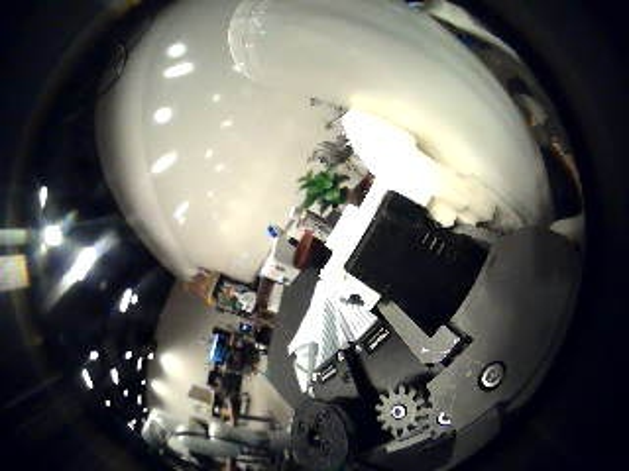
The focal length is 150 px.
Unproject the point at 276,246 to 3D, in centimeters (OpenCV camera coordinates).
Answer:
(-21.0, 7.9, 85.9)

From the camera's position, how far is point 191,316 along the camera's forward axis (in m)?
4.319

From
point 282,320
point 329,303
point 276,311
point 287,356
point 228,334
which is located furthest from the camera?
point 228,334

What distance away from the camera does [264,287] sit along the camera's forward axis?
1568 mm

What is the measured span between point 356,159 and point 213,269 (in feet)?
8.638

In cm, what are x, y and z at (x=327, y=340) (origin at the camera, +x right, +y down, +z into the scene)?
(3.7, 26.4, 31.5)

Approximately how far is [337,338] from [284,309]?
555 mm

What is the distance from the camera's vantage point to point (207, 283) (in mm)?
2042

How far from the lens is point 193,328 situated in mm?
4069

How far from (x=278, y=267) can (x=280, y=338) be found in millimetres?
380

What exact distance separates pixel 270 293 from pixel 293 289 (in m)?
0.923

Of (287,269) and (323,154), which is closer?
(323,154)

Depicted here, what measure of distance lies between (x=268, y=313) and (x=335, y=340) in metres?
1.381

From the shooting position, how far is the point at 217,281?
2.139m

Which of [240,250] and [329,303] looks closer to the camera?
[329,303]

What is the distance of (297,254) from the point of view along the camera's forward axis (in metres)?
0.733

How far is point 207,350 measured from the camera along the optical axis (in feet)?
12.467

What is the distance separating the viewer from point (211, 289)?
6.597 ft

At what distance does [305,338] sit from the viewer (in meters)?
0.462

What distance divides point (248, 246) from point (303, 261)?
981 mm

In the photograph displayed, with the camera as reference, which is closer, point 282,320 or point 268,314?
point 282,320

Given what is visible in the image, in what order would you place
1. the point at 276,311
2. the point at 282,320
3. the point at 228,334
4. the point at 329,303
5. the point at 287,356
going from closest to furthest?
the point at 329,303 → the point at 287,356 → the point at 282,320 → the point at 276,311 → the point at 228,334

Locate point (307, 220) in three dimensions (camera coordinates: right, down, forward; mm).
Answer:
(-15, -41, 504)
